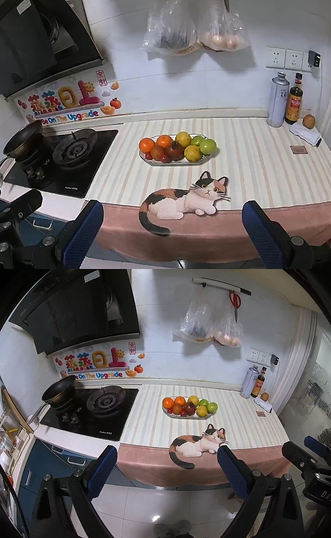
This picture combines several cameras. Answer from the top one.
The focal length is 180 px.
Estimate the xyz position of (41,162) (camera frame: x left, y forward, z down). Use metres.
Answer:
(0.673, 0.813, 0.135)

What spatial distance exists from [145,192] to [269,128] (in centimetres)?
59.2

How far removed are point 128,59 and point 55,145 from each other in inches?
24.62

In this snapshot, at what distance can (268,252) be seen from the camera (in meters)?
0.068

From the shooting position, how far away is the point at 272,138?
26.43 inches

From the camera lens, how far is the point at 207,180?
571 millimetres

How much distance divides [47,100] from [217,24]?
3.210 feet

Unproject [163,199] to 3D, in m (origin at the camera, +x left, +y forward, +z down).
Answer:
(0.005, 0.545, 0.201)

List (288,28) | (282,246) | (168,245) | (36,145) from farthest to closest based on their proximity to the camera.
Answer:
1. (36,145)
2. (288,28)
3. (168,245)
4. (282,246)

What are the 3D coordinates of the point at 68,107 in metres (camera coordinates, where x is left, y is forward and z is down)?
(0.553, 0.943, -0.167)

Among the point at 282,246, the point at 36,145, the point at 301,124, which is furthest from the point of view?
the point at 36,145

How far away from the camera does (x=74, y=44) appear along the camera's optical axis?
0.624 metres

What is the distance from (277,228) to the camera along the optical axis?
0.242 feet

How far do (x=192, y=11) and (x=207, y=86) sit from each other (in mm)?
341

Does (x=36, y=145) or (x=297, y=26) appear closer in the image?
(x=297, y=26)

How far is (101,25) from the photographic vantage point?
2.085 feet

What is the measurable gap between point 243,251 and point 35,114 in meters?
1.362

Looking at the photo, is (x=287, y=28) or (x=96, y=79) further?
(x=96, y=79)

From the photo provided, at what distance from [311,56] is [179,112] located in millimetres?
671

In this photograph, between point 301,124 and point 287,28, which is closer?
point 287,28

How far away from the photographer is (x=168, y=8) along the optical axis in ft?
1.613

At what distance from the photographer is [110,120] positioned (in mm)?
948

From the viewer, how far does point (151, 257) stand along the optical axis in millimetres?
556
